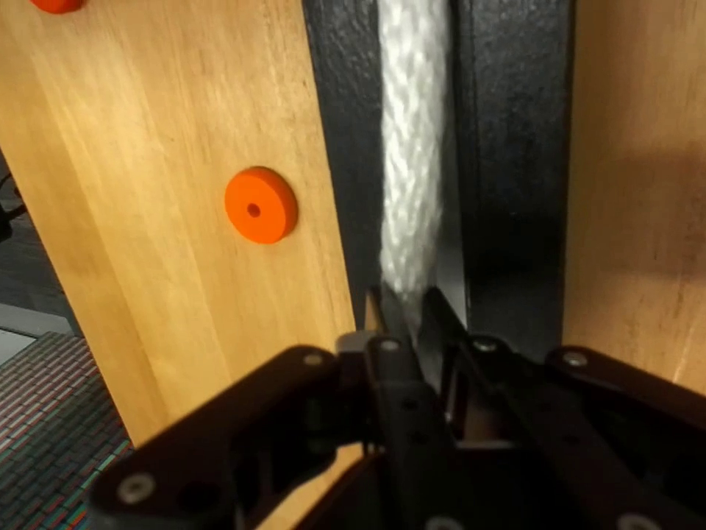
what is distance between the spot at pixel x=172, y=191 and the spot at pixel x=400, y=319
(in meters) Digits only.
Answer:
0.185
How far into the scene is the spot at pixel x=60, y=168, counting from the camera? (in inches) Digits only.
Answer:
12.7
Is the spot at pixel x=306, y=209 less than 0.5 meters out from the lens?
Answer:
yes
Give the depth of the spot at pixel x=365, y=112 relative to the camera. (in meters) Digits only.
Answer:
0.158
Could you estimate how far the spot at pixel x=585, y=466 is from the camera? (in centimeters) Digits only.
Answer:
8.5
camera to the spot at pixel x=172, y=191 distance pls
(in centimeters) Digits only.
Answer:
29.1
